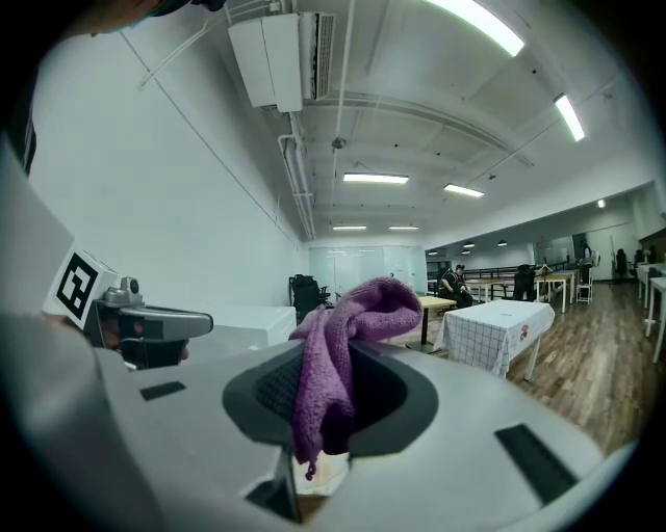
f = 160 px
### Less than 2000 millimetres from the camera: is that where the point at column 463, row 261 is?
no

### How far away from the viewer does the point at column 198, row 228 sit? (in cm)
88.8 centimetres

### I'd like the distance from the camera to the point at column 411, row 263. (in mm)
5618 millimetres

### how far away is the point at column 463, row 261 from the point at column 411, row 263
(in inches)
73.5 inches

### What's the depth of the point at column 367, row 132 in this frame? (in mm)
2317 millimetres

